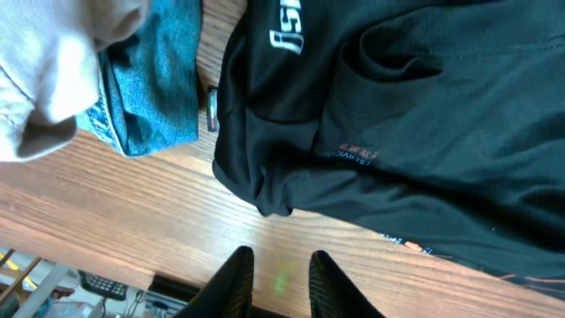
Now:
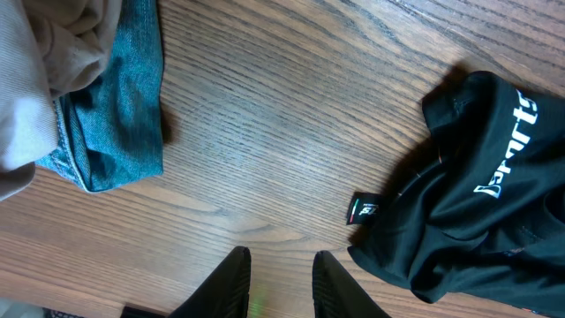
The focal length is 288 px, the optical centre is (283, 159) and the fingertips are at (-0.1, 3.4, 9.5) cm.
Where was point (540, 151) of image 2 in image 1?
out of view
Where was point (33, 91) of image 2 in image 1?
[77, 28]
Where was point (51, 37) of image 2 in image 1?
out of view
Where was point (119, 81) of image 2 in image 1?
[157, 39]
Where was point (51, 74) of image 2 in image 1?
[94, 16]
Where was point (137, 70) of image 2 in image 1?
[175, 27]
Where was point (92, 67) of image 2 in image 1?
[133, 16]
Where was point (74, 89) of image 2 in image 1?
[115, 40]
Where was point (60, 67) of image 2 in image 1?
[103, 8]
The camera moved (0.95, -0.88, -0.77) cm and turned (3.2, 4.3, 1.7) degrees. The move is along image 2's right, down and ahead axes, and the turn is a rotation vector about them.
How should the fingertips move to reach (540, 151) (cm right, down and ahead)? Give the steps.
In image 1: out of view, so can't triangulate
Depth by eye ≈ 13.8 cm
Right of the camera ≈ 12.5 cm
Down from the camera ≈ -0.4 cm
From the fingertips = (right, down, depth) − fingertips = (12.5, -0.4, 13.8) − (-0.1, 3.4, 9.5) = (12.6, -3.8, 4.3) cm
Between the fingers? no
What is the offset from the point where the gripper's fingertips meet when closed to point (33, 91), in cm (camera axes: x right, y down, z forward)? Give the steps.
In image 1: (77, 28)
Lens distortion: small
Corrected for the turn = (77, 28) rotated by (-3.2, -4.3, -1.7) degrees = (44, 47)
Parallax in y = 47 − 91 = -44 px
Pixels from centre = 47 − 159 = -112 px
Depth = (focal length × move down − pixels from centre × move ahead) / parallax = (288 × (-0.88) − (-112) × (-0.77)) / (-44) = (-253.44 − 86.24) / (-44) = -339.68 / (-44) = 7.7 cm
Right of the camera = (x − centre x) × depth / focal length = (33 − 283) × 7.7 / 288 = -6.7 cm
Down from the camera = (y − centre y) × depth / focal length = (91 − 159) × 7.7 / 288 = -1.8 cm
From the fingertips = (right, down, depth) − fingertips = (-6.7, -1.8, 7.7) − (-0.1, 3.4, 9.5) = (-6.6, -5.2, -1.8) cm
Between the fingers? no
